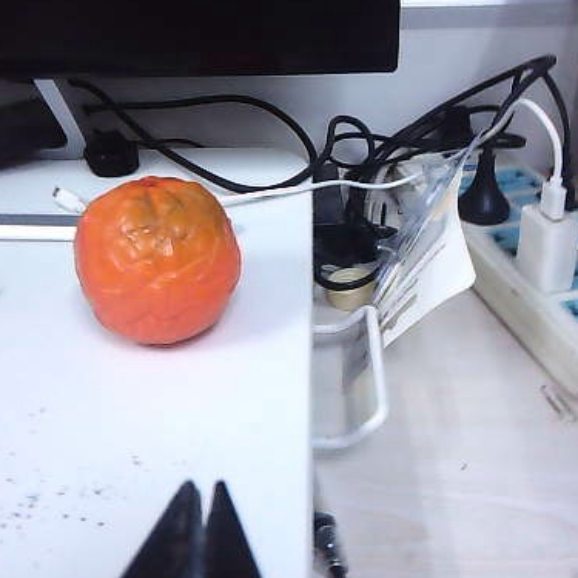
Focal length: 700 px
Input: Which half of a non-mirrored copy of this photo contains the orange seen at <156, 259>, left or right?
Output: left
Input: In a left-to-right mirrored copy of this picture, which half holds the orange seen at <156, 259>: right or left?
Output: right
